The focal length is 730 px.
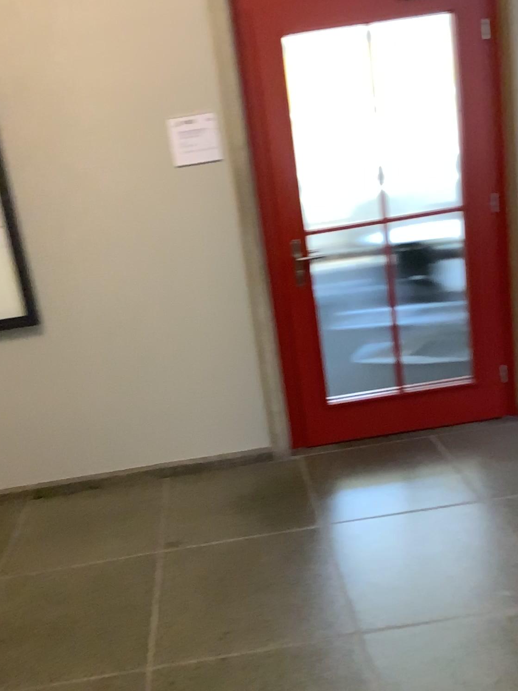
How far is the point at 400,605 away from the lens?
248 centimetres

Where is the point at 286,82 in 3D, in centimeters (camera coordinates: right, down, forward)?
(12, -119, 331)

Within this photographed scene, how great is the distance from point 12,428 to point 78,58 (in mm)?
1756

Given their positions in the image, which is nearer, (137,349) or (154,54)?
(154,54)

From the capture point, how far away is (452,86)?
11.1 ft

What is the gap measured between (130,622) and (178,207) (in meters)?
1.80

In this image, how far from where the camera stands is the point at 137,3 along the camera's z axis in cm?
313

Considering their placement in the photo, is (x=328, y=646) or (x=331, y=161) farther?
(x=331, y=161)

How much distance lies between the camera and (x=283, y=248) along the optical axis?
11.5 ft

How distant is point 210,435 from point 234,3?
2.02 metres

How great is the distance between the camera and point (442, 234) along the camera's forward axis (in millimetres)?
3568

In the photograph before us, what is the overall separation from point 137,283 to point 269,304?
637mm

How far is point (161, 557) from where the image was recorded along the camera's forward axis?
2.97 metres

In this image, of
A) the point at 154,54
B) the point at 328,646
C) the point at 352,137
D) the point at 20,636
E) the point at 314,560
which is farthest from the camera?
the point at 352,137

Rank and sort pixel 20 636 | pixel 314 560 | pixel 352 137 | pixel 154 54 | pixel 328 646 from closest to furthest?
pixel 328 646, pixel 20 636, pixel 314 560, pixel 154 54, pixel 352 137

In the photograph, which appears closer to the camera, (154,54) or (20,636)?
(20,636)

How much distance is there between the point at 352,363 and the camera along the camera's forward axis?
368 cm

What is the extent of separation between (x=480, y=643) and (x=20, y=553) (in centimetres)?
192

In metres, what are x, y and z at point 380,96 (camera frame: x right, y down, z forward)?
(0.55, -1.14, 3.36)

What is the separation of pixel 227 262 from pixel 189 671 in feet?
6.00

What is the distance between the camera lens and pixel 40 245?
337 centimetres

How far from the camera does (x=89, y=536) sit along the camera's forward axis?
3211mm

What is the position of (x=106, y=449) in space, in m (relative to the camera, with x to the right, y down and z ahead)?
(-0.76, 0.52, 3.64)
